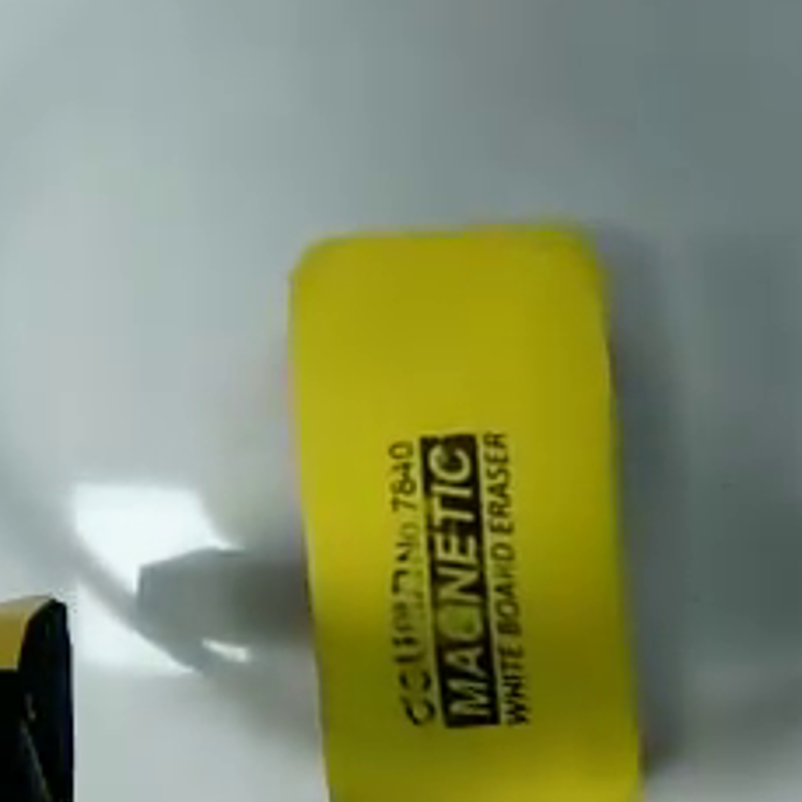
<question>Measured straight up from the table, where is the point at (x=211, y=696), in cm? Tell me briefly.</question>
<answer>Its height is 0.0 centimetres.</answer>
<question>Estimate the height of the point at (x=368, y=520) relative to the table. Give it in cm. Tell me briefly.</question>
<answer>Its height is 2.7 centimetres.</answer>
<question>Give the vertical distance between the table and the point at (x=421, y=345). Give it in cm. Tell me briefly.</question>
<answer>Its height is 2.8 centimetres.</answer>
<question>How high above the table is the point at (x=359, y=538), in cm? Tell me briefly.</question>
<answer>It's 2.7 centimetres up.</answer>
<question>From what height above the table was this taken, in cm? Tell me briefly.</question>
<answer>It's 13.7 centimetres up.</answer>
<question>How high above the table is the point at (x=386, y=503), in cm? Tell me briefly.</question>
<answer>It's 2.7 centimetres up.</answer>
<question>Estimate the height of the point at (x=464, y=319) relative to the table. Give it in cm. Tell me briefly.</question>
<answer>It's 2.8 centimetres up.</answer>
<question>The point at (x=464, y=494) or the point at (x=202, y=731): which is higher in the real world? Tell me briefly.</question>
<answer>It's the point at (x=464, y=494).</answer>
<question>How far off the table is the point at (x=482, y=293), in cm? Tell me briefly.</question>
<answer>Its height is 2.8 centimetres.</answer>
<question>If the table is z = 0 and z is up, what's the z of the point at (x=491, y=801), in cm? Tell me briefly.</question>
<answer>Its height is 2.7 centimetres.</answer>
